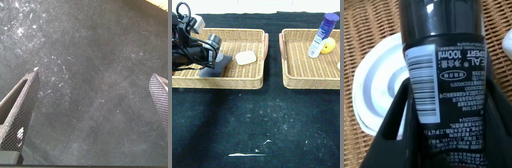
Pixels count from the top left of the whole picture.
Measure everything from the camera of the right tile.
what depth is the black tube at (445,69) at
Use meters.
0.088 meters
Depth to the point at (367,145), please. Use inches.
8.1 inches
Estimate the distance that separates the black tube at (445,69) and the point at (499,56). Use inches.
5.4 inches
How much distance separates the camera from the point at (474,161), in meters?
0.089 meters
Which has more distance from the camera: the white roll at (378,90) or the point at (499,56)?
the point at (499,56)
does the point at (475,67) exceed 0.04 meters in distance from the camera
yes
